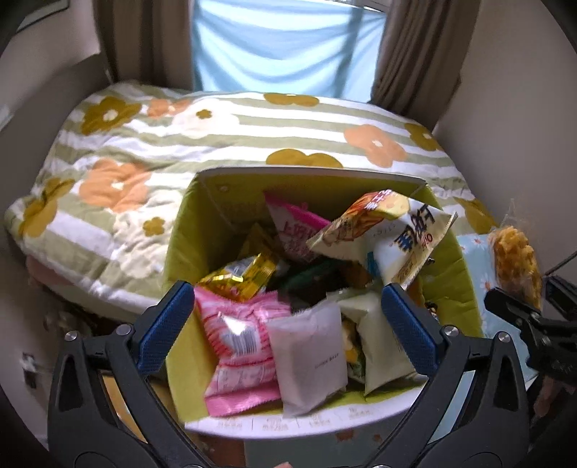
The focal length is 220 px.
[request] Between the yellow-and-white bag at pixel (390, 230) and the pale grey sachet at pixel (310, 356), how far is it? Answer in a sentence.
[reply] The estimated distance from the yellow-and-white bag at pixel (390, 230) to the pale grey sachet at pixel (310, 356) is 0.121 meters.
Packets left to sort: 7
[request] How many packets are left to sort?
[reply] 7 packets
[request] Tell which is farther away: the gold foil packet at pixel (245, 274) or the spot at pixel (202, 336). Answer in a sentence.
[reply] Seen from the camera, of the gold foil packet at pixel (245, 274) and the spot at pixel (202, 336) the further one is the gold foil packet at pixel (245, 274).
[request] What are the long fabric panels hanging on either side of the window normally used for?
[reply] They are used to block light and give privacy.
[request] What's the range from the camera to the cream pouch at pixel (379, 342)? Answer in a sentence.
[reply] Looking through the camera, the cream pouch at pixel (379, 342) is about 0.159 meters away.
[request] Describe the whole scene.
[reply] An open green container with a pale rim holds a mix of bags and packets, some of them pink, white or gold. Behind it is a bed with a striped floral cover, in front of a window with curtains. Dark gripper fingers with blue pads reach in from the lower edge of the view.
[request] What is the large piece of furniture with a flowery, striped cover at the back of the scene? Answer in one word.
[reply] Bed
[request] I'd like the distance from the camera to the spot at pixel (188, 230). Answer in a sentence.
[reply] The spot at pixel (188, 230) appears at a camera distance of 0.206 meters.
